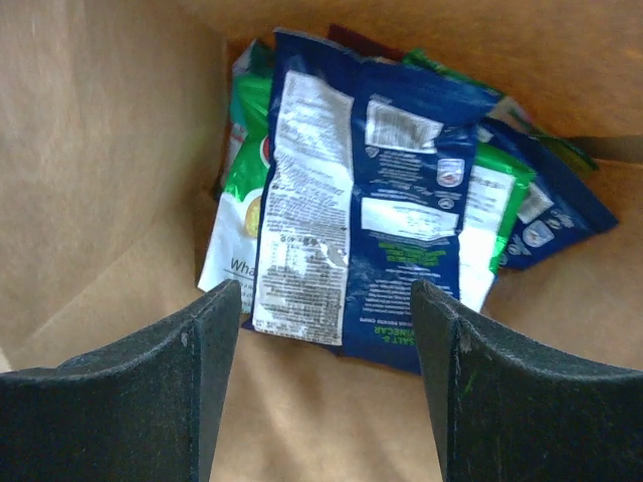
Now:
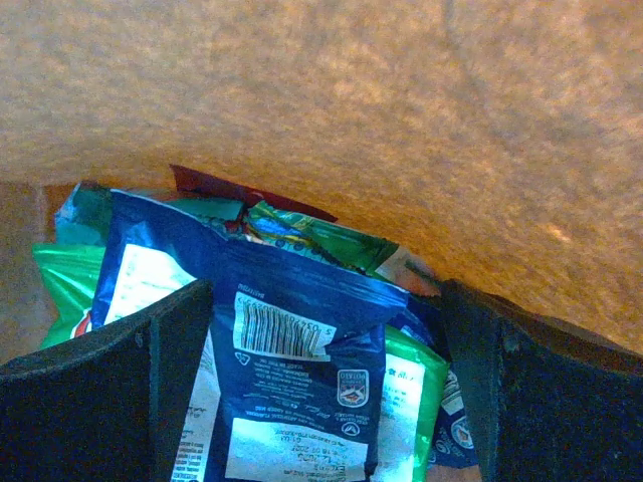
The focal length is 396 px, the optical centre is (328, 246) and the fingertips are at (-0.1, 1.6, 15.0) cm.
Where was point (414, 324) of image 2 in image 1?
[511, 150]
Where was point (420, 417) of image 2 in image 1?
[504, 219]
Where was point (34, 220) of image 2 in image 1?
[223, 67]
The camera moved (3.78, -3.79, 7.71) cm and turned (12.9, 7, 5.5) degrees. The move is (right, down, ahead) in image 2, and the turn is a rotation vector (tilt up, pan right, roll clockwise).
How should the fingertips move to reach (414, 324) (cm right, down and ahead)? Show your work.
Same point in image 1: (511, 150)
Lens distortion: small
Corrected for the turn = (511, 150) rotated by (-12.9, -7, -5.5) degrees = (445, 230)
Disparity in y = 230 - 324 = -94 px
Pixels from centre = 230 - 246 = -16 px
Depth = (focal length * move down - pixels from centre * move ahead) / disparity = (396 * (-3.79) - (-16) * 7.71) / (-94) = (-1500.84 - (-123.36)) / (-94) = -1377.48 / (-94) = 14.7 cm
Right of the camera = (x - centre x) * depth / focal length = (414 - 328) * 14.7 / 396 = 3.2 cm
Down from the camera = (y - centre y) * depth / focal length = (324 - 246) * 14.7 / 396 = 2.9 cm
From the fingertips = (right, down, depth) - fingertips = (3.2, 2.9, 14.7) - (-0.1, 1.6, 15.0) = (3.3, 1.3, -0.3) cm
Between the fingers? maybe
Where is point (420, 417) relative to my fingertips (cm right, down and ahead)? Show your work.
Same point in image 1: (504, 219)
Lens distortion: small
Corrected for the turn = (504, 219) rotated by (-12.9, -7, -5.5) degrees = (450, 294)
Disparity in y = 294 - 417 = -123 px
Pixels from centre = 294 - 246 = 48 px
Depth = (focal length * move down - pixels from centre * move ahead) / disparity = (396 * (-3.79) - 48 * 7.71) / (-123) = (-1500.84 - 370.08) / (-123) = -1870.92 / (-123) = 15.2 cm
Right of the camera = (x - centre x) * depth / focal length = (420 - 328) * 15.2 / 396 = 3.5 cm
Down from the camera = (y - centre y) * depth / focal length = (417 - 246) * 15.2 / 396 = 6.6 cm
From the fingertips = (right, down, depth) - fingertips = (3.5, 6.6, 15.2) - (-0.1, 1.6, 15.0) = (3.6, 5.0, 0.2) cm
Between the fingers? no
